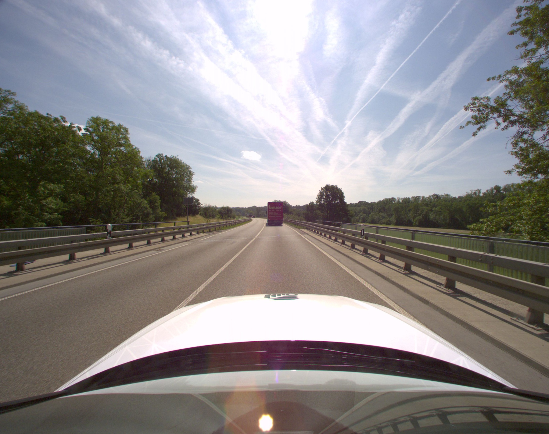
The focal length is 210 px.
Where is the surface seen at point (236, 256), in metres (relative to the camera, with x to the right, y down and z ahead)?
(-1.60, 1.56, 7.88)

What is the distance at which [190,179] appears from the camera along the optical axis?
78.6 meters

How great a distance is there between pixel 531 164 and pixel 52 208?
174 ft

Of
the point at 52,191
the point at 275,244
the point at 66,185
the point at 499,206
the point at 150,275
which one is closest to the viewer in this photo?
the point at 150,275

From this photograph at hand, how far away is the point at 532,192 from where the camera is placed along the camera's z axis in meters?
13.2

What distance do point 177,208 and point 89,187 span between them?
164 feet

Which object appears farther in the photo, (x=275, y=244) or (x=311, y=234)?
(x=311, y=234)

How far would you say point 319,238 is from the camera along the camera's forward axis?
43.8 ft

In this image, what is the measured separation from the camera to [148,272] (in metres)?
5.78

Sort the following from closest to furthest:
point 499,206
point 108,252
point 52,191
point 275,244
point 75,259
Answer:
point 75,259, point 108,252, point 275,244, point 499,206, point 52,191

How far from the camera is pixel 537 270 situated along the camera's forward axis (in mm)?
2665

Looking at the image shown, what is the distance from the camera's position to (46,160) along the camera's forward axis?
23.3 metres

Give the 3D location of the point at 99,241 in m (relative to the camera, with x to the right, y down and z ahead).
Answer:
(-6.44, 0.93, 7.39)

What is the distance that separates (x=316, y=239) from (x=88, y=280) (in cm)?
1082

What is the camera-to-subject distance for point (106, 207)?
32.9 metres

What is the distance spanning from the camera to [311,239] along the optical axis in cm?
1359

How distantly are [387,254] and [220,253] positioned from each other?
6.23 meters

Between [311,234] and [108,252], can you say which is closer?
[108,252]

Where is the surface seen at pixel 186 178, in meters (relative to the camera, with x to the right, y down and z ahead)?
(-34.36, -13.76, 76.66)

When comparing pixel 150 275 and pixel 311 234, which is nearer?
pixel 150 275

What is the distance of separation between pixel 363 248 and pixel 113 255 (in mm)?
9710

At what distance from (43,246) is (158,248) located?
12.9ft

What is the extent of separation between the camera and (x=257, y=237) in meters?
15.2
